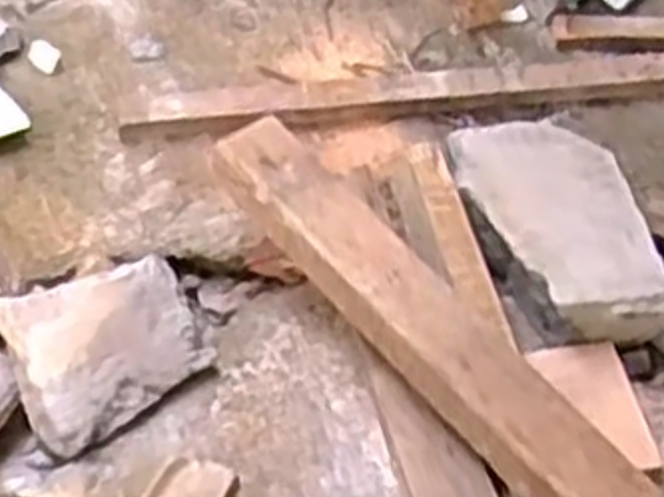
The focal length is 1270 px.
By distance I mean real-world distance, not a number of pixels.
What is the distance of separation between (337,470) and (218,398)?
0.108m

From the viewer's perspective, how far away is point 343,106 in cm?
115.4

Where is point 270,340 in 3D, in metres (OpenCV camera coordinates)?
(-0.049, 0.072, 1.018)

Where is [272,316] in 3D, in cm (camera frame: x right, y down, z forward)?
(-4.9, 5.5, 105.5)

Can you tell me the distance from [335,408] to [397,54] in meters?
0.402

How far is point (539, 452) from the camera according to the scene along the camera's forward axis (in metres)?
0.858

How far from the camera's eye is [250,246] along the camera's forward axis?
1.075 metres

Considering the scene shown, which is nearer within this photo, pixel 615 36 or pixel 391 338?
pixel 391 338

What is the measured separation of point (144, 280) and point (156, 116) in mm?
216

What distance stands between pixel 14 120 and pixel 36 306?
0.251 meters

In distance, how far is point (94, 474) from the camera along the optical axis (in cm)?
94.8

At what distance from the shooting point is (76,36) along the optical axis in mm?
1219

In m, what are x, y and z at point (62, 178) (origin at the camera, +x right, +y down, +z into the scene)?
(-0.236, -0.062, 1.117)

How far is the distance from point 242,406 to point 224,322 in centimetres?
11.9

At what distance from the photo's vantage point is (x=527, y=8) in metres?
1.251

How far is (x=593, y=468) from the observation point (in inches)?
33.71

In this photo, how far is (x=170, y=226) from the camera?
1089mm

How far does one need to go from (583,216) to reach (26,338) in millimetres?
439

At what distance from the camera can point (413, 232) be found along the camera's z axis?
3.467 feet
